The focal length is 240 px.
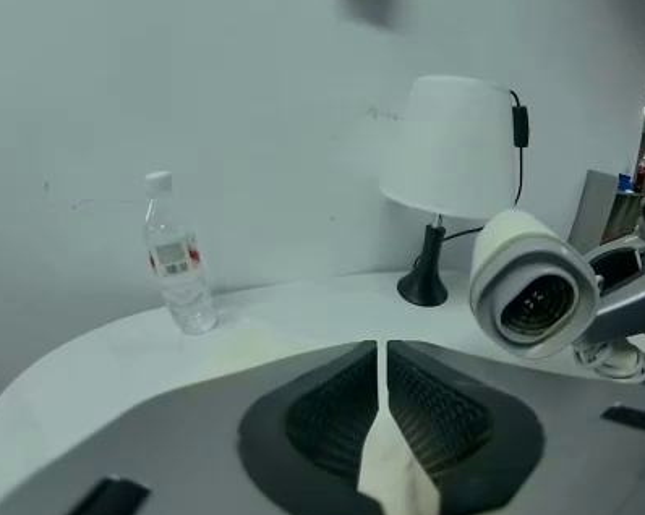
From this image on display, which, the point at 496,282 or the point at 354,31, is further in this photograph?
the point at 354,31

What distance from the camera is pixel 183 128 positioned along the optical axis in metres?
0.320

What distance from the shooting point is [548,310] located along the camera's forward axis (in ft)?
0.308

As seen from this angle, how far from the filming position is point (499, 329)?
104 mm

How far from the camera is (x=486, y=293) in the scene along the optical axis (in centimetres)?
10.6

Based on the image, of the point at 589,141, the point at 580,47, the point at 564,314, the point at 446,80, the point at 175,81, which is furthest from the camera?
the point at 589,141

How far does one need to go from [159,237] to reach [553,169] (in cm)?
96.2

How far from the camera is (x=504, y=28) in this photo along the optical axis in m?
0.291

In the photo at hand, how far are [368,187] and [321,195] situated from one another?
0.088 meters

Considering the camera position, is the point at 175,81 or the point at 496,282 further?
the point at 175,81

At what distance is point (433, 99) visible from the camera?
23.6cm

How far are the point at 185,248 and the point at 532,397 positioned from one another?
34.8 cm

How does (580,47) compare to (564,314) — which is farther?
(580,47)

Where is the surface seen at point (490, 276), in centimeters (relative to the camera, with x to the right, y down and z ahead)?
(8.1, 1.1, 10.3)

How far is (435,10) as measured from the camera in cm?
27.3

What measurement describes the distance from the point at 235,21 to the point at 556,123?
2.722 ft

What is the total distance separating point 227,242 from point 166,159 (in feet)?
0.534

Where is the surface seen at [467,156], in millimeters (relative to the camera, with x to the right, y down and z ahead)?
(167, -118, 236)

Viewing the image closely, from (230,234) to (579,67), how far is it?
107.2 centimetres

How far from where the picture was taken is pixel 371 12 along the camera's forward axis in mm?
272

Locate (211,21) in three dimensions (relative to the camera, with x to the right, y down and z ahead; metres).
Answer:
(-0.179, -0.319, 0.251)

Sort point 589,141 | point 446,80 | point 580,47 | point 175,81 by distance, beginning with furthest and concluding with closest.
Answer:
point 589,141 > point 580,47 > point 175,81 > point 446,80

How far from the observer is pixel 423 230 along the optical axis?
0.498 m
